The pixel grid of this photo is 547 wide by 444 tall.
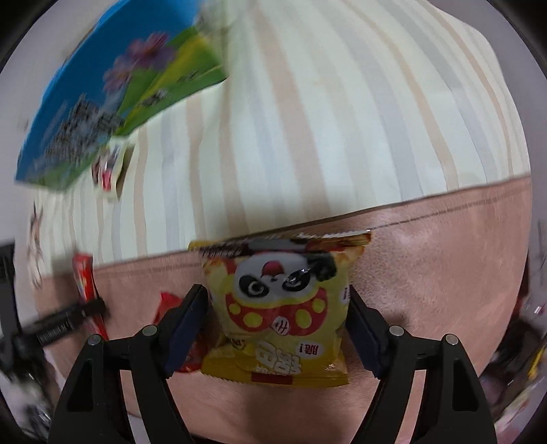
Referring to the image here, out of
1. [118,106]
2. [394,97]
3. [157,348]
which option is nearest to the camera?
[157,348]

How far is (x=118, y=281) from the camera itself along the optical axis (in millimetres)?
147

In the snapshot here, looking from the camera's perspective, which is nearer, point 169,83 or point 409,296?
point 409,296

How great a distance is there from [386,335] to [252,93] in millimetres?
145

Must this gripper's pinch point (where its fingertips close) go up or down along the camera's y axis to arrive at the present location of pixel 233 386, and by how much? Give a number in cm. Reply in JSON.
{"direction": "down", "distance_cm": 7.9}

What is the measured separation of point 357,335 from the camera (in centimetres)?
8.0

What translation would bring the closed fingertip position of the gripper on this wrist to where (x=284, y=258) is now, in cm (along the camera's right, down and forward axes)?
(0.4, -2.6, -5.2)

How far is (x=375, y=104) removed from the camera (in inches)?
3.56

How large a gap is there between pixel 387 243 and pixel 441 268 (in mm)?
40

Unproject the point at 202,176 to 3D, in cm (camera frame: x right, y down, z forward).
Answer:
(-4.1, -3.2, 11.9)

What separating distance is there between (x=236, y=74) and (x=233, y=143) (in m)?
0.057

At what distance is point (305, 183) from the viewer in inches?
4.03

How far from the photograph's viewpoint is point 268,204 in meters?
0.108

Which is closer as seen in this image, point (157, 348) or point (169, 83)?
point (157, 348)

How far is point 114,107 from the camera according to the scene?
0.378ft

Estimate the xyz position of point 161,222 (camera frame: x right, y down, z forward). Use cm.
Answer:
(-7.4, -0.5, 13.0)

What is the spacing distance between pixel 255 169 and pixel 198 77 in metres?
0.093

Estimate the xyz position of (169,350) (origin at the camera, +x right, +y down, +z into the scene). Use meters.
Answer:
(-0.039, 0.046, 0.064)

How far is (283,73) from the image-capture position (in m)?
0.104

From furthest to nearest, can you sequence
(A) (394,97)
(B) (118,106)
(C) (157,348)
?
(B) (118,106), (A) (394,97), (C) (157,348)

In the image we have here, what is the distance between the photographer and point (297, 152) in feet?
0.337

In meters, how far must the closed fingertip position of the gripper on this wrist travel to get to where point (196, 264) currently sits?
0.051

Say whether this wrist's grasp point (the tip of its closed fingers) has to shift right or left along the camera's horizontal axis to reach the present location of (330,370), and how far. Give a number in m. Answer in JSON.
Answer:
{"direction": "right", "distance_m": 0.028}

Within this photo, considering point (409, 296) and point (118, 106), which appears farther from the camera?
point (118, 106)

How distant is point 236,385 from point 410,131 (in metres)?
0.198

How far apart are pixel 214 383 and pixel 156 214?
0.438 ft

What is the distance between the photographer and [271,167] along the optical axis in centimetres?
10.7
